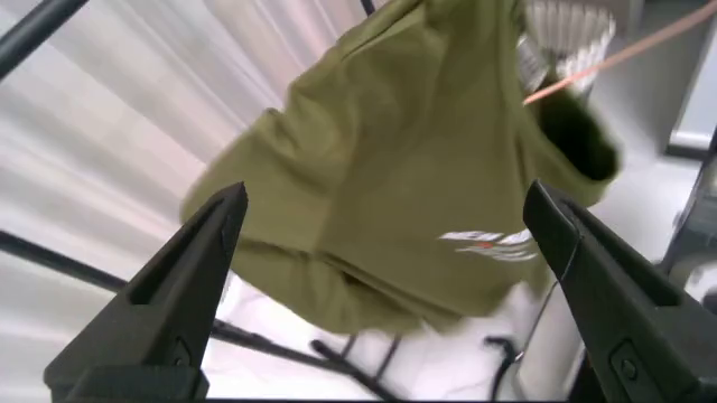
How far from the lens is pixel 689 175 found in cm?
107.0

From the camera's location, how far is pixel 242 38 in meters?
1.282

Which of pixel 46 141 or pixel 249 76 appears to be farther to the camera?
pixel 249 76

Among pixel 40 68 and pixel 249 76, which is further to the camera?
pixel 249 76

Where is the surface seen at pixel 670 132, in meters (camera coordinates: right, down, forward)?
(1.002, -0.223, 1.153)

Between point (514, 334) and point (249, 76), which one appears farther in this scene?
point (249, 76)

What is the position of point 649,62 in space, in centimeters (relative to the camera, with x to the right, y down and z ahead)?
(105.7, -50.8, 130.5)

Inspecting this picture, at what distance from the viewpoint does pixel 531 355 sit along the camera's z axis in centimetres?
77.8

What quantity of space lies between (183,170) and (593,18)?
1.328m

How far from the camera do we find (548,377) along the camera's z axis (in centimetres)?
74.7

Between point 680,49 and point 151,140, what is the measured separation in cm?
183.8

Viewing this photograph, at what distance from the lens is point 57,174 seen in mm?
990

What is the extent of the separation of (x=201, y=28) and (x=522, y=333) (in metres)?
1.354

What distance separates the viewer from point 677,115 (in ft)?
3.837

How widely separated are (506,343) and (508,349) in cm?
1.8

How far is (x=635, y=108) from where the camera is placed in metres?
1.239

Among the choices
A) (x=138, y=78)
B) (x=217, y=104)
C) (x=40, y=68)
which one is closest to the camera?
(x=40, y=68)

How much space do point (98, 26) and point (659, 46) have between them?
1821 millimetres

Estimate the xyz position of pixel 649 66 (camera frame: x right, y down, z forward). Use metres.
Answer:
(1.049, -0.488, 1.296)

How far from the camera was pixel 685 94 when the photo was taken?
117.2 cm

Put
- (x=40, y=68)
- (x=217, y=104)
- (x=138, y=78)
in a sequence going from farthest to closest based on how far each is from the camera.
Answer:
1. (x=217, y=104)
2. (x=138, y=78)
3. (x=40, y=68)

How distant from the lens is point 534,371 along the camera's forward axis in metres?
0.762

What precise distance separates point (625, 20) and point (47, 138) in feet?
6.435
